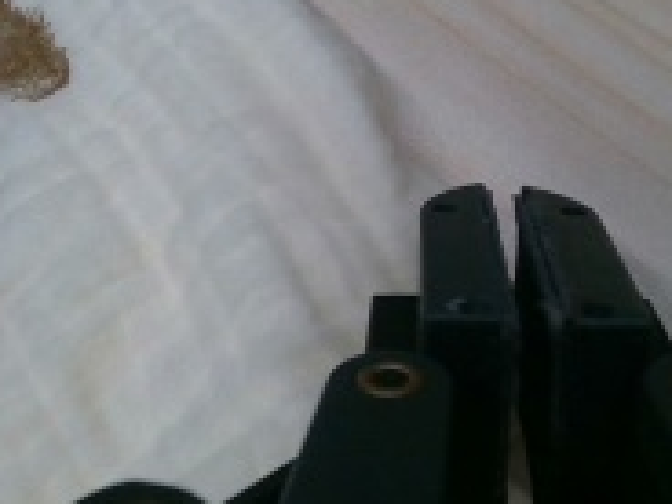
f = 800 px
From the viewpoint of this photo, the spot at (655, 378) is 7 centimeters away.
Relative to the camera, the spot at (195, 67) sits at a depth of 14 centimeters.
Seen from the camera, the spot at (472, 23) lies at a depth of 13 centimeters.
